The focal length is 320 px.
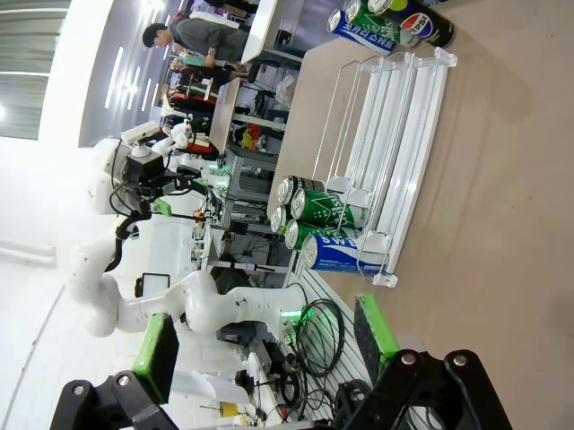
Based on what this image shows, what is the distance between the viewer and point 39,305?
291.6 cm

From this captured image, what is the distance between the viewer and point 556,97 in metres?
0.259

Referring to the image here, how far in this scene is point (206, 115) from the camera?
3693mm

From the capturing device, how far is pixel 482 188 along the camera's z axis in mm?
363

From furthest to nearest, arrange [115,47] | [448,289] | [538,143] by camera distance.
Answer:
1. [115,47]
2. [448,289]
3. [538,143]

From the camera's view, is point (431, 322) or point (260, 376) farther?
point (260, 376)

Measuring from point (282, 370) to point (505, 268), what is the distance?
982 mm

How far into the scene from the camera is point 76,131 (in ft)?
11.024

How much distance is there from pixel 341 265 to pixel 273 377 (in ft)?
2.850

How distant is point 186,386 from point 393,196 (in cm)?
98.1

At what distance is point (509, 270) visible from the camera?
311mm

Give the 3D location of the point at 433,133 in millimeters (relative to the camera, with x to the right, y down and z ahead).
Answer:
(224, -136, 453)

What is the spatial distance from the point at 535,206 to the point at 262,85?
181.72 inches

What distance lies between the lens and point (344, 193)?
0.631m

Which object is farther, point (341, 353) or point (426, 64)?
point (341, 353)

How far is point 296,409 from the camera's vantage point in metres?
0.992

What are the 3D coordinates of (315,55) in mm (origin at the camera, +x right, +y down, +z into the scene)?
(87, -518, 925)

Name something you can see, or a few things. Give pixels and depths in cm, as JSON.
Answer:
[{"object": "rack", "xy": [395, 107], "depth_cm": 54.0}]
